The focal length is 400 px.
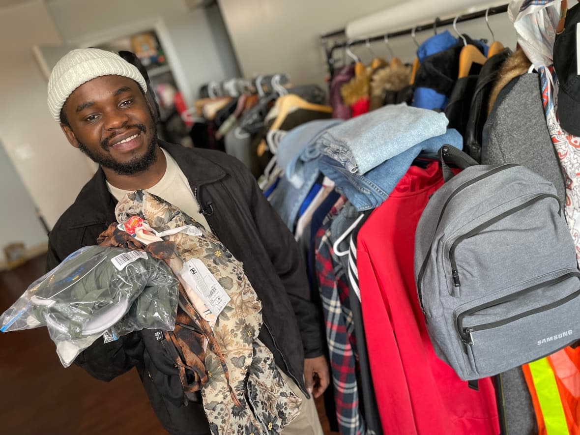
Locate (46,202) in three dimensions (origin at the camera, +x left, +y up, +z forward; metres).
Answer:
(2.37, 0.14, 3.88)

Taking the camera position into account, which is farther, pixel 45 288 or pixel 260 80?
pixel 260 80

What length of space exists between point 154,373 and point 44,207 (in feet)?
12.3

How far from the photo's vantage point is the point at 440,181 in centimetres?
102

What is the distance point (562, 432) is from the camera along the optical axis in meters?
1.05

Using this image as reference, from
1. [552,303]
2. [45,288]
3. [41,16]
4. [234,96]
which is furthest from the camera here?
[41,16]

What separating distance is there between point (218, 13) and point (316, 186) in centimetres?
352

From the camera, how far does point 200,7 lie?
13.2ft

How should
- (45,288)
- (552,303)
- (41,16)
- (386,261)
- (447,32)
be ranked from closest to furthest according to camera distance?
(45,288) < (552,303) < (386,261) < (447,32) < (41,16)

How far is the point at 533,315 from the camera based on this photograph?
0.78m

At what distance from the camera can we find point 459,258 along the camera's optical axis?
0.75m

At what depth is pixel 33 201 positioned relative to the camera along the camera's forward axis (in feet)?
15.1

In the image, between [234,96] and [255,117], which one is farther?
[234,96]

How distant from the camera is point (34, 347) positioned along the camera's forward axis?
2.78 metres

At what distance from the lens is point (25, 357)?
270 cm

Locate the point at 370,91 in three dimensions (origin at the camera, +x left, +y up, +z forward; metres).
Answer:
(-0.31, 0.49, 1.55)

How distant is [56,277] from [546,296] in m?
0.87

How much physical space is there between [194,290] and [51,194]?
12.8 feet

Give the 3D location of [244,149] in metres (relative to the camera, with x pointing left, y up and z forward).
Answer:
(0.25, 0.37, 2.18)

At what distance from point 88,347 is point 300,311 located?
0.53 m

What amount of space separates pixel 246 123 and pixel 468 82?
127 centimetres

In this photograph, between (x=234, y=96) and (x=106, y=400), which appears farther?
(x=234, y=96)

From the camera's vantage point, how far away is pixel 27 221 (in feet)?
15.1
